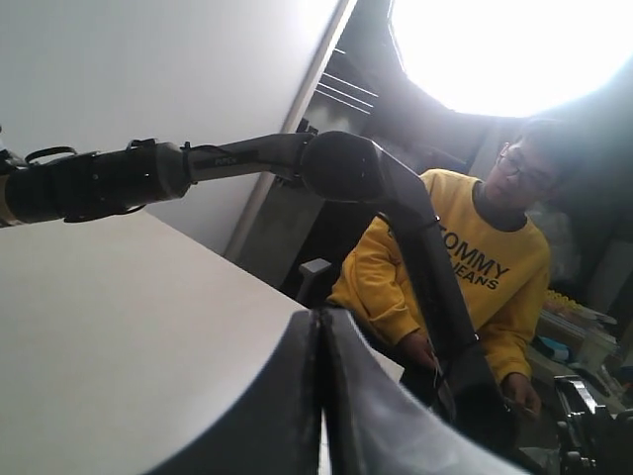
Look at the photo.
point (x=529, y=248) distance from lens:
131 cm
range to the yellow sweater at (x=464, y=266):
131 cm
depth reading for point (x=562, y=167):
111 cm
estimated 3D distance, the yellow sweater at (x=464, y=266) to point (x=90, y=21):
102 cm
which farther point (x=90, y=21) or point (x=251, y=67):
Point (x=251, y=67)
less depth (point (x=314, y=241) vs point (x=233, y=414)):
Point (x=233, y=414)
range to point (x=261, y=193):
163 cm
